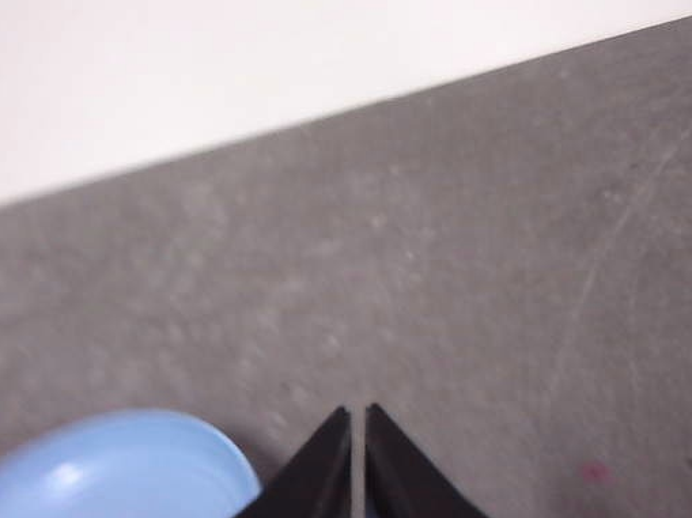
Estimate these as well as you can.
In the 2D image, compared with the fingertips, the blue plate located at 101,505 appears lower.
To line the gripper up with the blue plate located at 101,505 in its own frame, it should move 13.0 cm to the left and 14.9 cm down.
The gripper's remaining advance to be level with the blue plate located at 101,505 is 14.7 cm.
